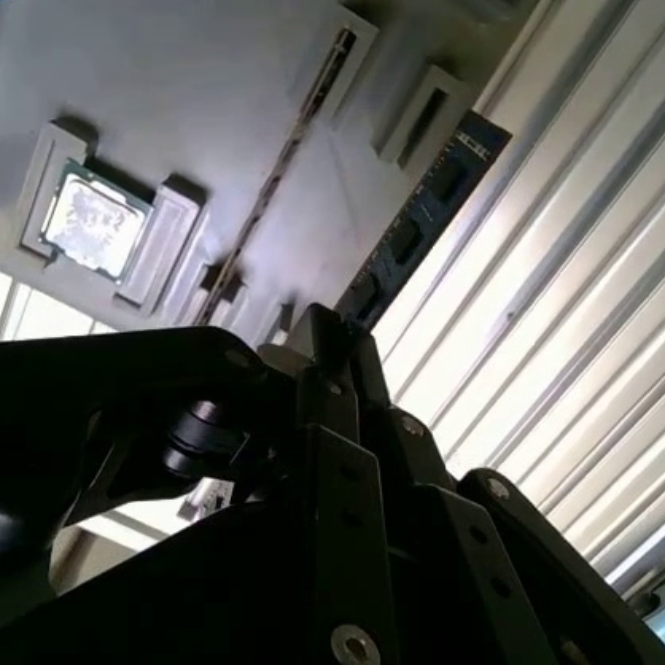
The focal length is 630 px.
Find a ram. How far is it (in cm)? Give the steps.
Location: (420, 215)
Edges: (353, 320), (490, 123)
Apparent size = sqrt((490 - 353)^2 + (320 - 123)^2) = 240 px
Physical size ≈ 5.3 cm
Depth = focal length * physical size / apparent size = 630 * 5.3 / 240 = 13.9 cm
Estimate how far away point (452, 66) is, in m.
0.224
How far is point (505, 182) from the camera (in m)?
0.247
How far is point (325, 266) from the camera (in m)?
0.260
